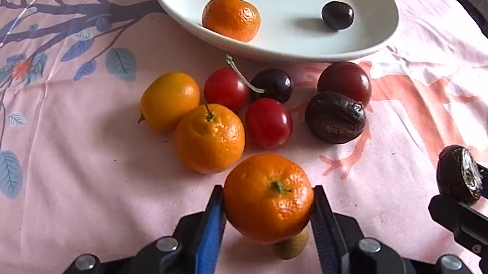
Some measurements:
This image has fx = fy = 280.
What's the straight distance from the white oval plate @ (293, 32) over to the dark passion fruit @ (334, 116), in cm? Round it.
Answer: ~11 centimeters
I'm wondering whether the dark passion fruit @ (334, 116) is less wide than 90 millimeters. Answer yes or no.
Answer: yes
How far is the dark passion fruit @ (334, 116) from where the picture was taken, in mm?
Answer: ~172 millimeters
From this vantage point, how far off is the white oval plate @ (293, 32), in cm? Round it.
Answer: ~25 centimeters
